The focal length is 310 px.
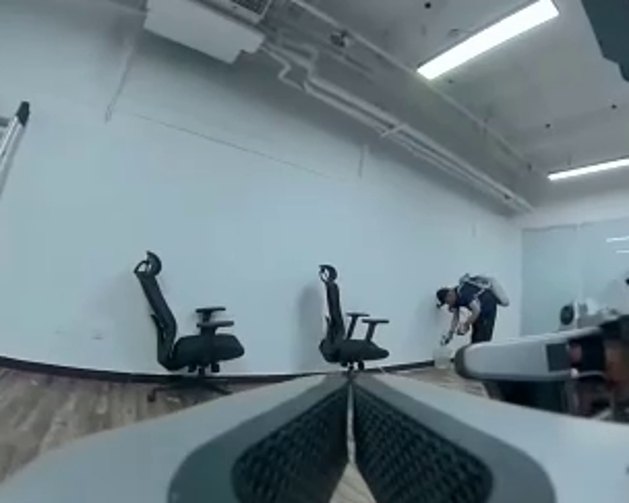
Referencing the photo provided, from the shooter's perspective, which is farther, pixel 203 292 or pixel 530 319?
pixel 530 319

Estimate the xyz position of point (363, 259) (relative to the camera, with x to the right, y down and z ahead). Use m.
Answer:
(0.586, 0.106, 3.756)

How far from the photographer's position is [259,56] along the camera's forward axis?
3037 mm

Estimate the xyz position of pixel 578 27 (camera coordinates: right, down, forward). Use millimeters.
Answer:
(2799, -2365, 2135)

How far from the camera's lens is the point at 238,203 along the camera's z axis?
9.901 feet

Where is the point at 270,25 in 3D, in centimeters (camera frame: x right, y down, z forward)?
(-47.0, -210.9, 251.0)

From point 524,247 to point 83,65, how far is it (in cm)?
733.0

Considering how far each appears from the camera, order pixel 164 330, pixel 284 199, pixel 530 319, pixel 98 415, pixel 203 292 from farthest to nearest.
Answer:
1. pixel 530 319
2. pixel 284 199
3. pixel 203 292
4. pixel 164 330
5. pixel 98 415

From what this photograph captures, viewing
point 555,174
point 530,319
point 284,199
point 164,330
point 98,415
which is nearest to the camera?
point 98,415

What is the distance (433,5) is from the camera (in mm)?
2433

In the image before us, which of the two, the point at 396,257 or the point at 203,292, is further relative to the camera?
the point at 396,257

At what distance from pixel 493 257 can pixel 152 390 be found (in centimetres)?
563.8

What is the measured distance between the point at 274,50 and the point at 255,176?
1243 mm

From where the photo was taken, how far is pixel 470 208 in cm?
500.2

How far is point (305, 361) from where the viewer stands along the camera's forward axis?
332.6 centimetres

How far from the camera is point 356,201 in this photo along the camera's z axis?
3.735 meters

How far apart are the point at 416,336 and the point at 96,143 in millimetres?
4335

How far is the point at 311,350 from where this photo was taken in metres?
3.366

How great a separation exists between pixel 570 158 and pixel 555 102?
6.607 feet

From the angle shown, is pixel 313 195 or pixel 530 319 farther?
pixel 530 319

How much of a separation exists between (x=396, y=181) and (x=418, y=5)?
222.8 centimetres

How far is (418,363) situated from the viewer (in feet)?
13.794

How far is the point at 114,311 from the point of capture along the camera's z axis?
2.440m
